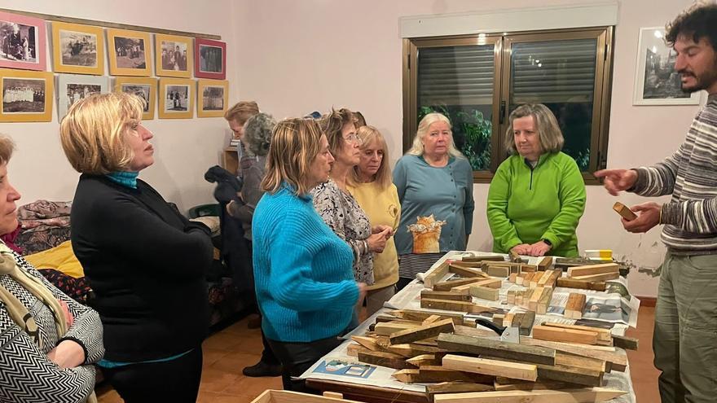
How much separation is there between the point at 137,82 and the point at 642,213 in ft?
11.8

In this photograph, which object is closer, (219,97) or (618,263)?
(618,263)

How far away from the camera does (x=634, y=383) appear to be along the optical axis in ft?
10.7

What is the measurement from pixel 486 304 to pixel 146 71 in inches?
134

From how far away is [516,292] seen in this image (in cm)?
205

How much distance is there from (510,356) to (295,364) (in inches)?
32.1

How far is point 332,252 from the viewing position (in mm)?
1882

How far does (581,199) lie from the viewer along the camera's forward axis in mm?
2941

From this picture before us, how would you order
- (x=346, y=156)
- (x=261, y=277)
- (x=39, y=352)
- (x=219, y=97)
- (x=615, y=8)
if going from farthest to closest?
(x=219, y=97) → (x=615, y=8) → (x=346, y=156) → (x=261, y=277) → (x=39, y=352)

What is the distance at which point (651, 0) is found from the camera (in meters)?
4.24

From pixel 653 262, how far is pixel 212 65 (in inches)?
162

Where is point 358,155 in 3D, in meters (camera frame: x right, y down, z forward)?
(0.00, -0.21, 2.48)

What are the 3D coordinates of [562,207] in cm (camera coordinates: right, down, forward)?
(108, 3, 296)

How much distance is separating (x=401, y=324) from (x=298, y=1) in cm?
409

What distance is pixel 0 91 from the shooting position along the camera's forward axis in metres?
3.26

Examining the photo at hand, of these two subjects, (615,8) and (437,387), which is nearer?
(437,387)

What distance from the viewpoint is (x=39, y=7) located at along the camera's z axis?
351cm

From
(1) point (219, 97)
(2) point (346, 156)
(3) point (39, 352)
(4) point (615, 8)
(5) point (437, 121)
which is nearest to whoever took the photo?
(3) point (39, 352)

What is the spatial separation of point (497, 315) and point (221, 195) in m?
2.73

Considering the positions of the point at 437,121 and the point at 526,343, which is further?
the point at 437,121

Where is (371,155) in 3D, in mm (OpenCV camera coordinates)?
(62, -229, 2758)

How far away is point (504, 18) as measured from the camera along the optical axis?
4.58 meters

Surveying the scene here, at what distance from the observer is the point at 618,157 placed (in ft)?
14.8
